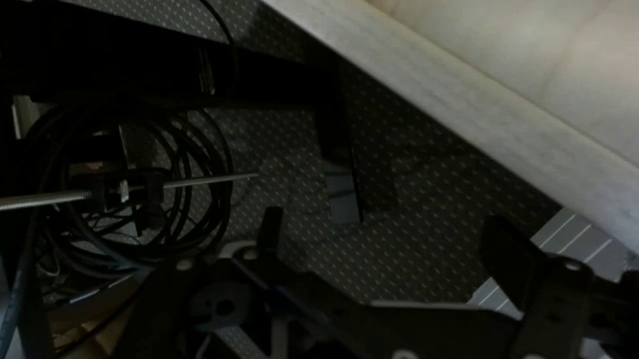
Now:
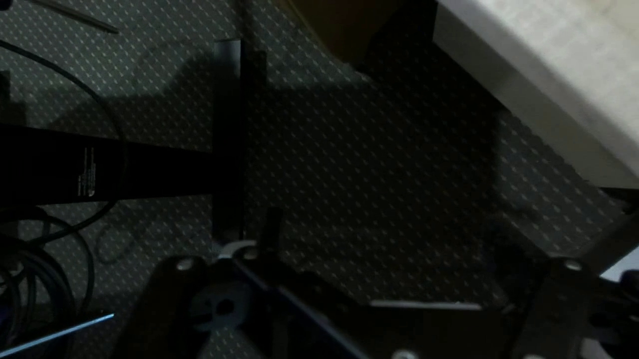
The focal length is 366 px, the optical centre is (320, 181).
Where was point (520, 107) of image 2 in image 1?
out of view
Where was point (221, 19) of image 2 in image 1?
out of view
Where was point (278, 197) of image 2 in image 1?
[379, 106]
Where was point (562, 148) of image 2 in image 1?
out of view
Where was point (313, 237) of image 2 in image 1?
[422, 138]
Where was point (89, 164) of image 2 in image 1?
[205, 63]
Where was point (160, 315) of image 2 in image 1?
on the gripper
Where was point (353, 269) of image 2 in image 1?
[473, 164]
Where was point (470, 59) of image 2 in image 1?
out of view
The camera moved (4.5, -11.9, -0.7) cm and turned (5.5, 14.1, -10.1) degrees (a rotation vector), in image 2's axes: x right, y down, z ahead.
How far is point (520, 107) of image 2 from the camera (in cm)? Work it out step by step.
Same point in image 1: out of view, so can't triangulate
Estimated depth ≈ 66.5 cm
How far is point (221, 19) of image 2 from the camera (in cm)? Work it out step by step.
Same point in image 1: out of view, so can't triangulate
Estimated depth ≈ 89.3 cm
